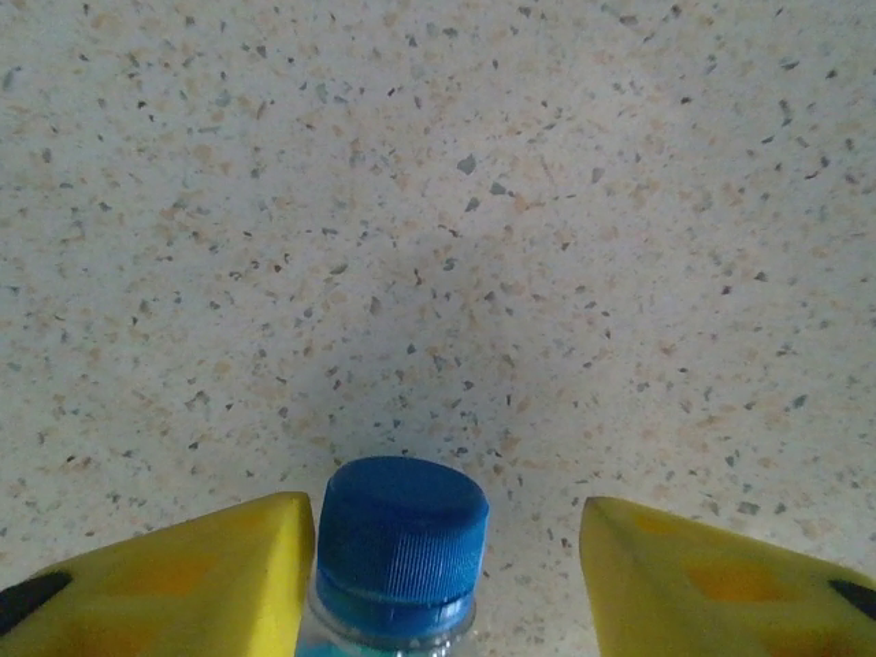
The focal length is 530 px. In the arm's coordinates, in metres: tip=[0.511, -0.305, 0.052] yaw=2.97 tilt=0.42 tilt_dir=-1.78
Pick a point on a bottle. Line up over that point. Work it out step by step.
Bottle: at (403, 520)
Where the gripper would land: (445, 523)
Offset right in the picture ≈ -0.007 m
Offset up in the picture ≈ 0.002 m
Picture right, in the arm's axes = (cos(yaw), sin(yaw)) = (cos(2.97), sin(2.97)) = (-0.985, 0.171)
Picture up, in the arm's axes = (-sin(yaw), cos(yaw)) = (-0.171, -0.985)
Move = offset right × picture right + offset up × picture up = -0.007 × (-0.985, 0.171) + 0.002 × (-0.171, -0.985) = (0.007, -0.003) m
Goal = tip + move = (0.511, -0.305) + (0.007, -0.003) = (0.518, -0.308) m
Length of the move = √(0.007² + (-0.003)²) = 0.008 m
Lined up before moving (within 0.02 m)? 0.008 < 0.02, so yes
